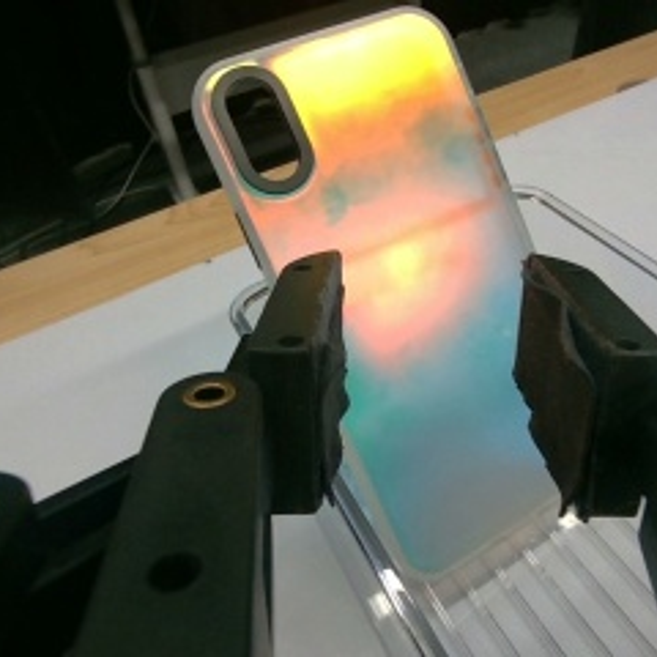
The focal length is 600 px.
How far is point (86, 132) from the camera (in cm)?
147.9
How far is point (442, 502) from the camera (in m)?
0.167
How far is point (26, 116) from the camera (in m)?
1.402
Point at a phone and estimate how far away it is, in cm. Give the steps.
Pixel: (392, 195)
Edge pixels: (304, 38), (517, 527)
Apparent size = √((517 − 304)² + (527 − 38)²) = 533 px
Real size ≈ 15.0 cm
Depth = focal length × real size ÷ apparent size = 600 × 15.0 ÷ 533 = 16.9 cm
